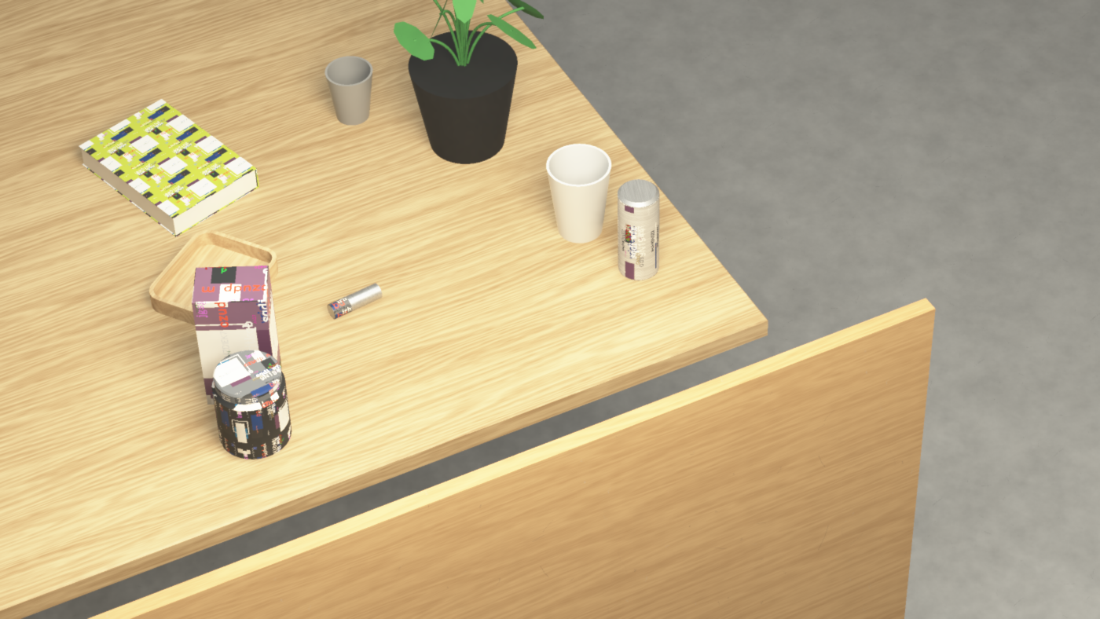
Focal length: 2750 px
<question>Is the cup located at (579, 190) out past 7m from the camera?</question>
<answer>nope</answer>
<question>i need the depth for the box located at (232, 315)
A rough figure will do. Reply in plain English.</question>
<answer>The box located at (232, 315) lies at roughly 3.3m from the camera.</answer>
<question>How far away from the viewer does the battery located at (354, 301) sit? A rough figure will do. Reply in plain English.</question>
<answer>The depth of the battery located at (354, 301) is 3.5m.</answer>
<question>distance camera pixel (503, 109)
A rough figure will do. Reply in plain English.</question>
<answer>The camera sees pixel (503, 109) at a depth of 3.7m.</answer>
